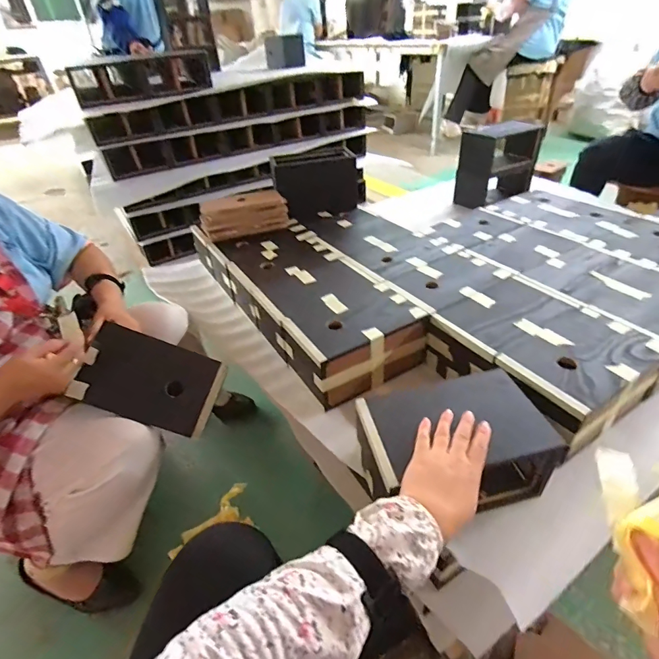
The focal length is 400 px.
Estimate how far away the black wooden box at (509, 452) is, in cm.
52.8
